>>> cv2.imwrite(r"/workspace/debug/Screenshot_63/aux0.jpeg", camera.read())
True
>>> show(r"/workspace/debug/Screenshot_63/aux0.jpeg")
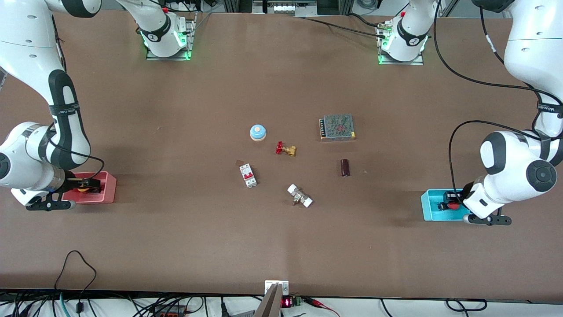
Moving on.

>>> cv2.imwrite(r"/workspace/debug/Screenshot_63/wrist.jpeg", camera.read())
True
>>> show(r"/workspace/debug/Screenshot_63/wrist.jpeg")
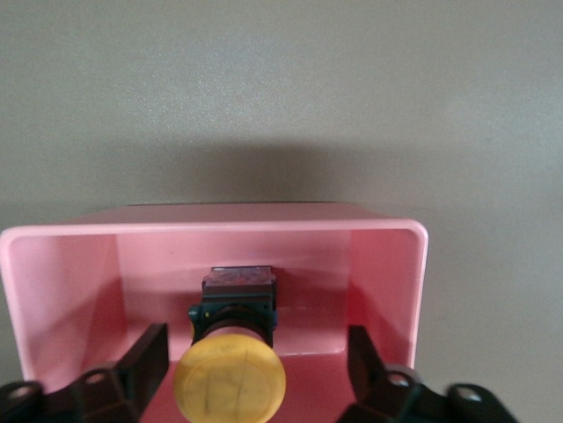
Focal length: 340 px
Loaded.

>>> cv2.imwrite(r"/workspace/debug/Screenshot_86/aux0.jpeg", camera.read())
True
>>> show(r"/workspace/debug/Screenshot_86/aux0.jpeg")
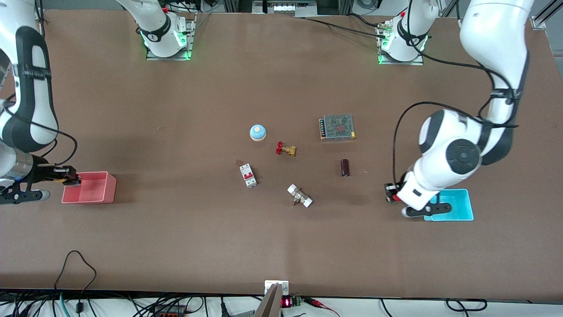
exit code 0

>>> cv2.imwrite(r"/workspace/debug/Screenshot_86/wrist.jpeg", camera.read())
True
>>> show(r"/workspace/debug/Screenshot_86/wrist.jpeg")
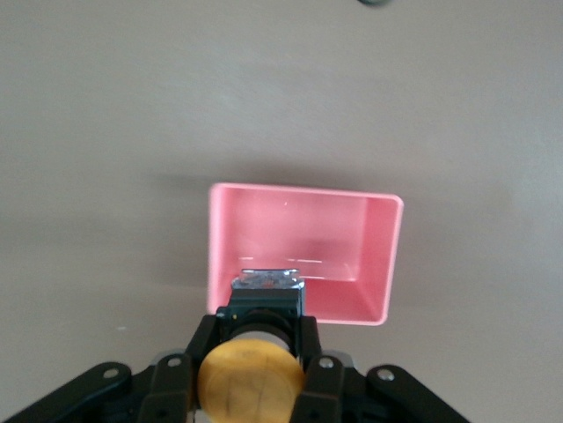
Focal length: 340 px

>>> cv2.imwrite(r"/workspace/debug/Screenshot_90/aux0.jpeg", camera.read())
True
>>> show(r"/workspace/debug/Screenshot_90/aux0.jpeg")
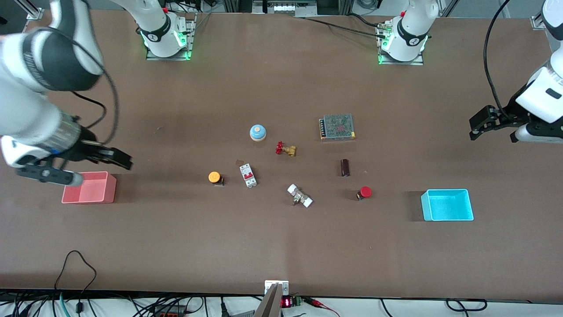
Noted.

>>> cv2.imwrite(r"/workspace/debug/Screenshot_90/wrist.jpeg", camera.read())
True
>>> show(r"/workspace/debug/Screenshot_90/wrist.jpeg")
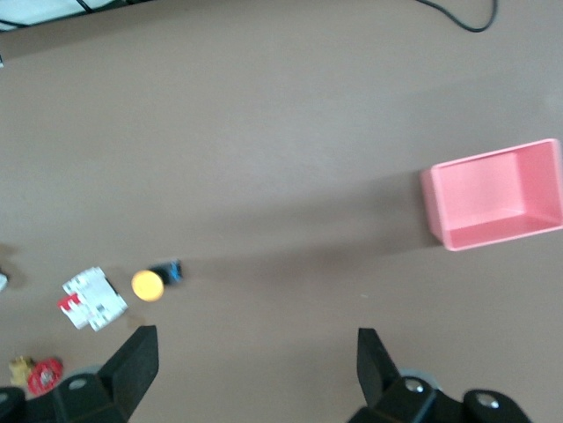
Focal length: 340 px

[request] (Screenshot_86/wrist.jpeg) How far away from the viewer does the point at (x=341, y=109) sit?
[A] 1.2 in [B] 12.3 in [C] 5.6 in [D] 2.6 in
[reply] B
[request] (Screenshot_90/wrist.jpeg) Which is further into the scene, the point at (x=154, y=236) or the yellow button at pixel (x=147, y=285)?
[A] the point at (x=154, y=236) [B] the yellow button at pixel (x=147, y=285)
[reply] A
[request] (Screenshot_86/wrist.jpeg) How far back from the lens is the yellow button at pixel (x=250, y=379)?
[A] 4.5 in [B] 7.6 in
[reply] A
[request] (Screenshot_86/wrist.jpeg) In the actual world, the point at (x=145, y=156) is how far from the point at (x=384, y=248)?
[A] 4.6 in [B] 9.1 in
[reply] B
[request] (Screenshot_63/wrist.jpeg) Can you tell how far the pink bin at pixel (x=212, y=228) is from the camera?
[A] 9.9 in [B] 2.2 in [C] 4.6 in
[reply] C
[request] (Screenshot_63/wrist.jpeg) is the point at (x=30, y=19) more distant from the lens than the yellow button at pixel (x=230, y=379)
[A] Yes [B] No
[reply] A
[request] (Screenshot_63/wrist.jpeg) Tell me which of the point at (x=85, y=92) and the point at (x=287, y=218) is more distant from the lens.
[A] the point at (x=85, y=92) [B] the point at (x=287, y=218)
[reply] A
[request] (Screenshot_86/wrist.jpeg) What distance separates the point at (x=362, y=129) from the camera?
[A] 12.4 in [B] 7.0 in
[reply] A
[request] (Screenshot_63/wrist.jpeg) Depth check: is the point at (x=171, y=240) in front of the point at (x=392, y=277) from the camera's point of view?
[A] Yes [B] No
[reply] B
